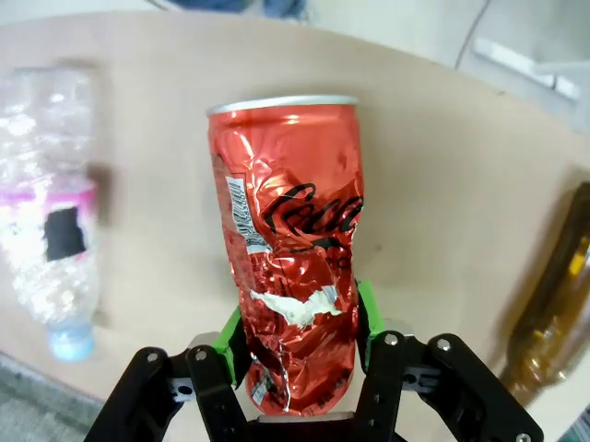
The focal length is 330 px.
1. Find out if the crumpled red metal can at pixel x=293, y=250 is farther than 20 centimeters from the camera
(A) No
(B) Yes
(A)
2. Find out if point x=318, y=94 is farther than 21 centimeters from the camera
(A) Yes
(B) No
(B)
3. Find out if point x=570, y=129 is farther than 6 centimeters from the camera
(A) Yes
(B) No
(A)
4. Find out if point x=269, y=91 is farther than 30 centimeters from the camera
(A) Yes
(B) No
(B)
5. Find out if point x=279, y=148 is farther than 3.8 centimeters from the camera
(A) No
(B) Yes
(B)
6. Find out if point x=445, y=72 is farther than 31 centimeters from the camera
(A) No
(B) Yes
(A)
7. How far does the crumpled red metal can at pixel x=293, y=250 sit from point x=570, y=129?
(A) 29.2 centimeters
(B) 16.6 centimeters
(B)
